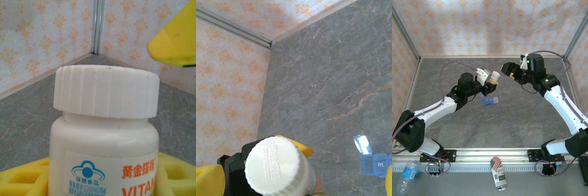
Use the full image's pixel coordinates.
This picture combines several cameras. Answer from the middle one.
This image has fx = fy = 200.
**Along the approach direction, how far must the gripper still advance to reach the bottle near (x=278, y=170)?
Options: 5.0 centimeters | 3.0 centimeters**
3.0 centimeters

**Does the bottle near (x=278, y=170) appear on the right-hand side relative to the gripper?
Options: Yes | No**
No

